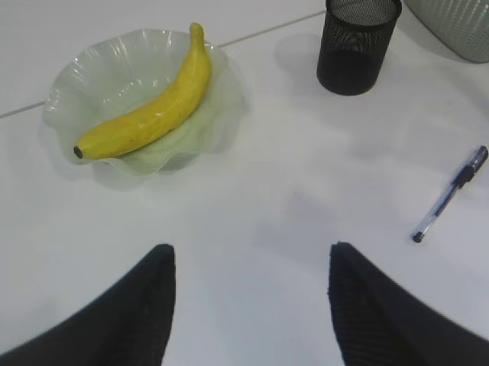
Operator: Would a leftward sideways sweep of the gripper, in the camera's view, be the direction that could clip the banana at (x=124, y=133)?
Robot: Yes.
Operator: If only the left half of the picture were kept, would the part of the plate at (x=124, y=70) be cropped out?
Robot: No.
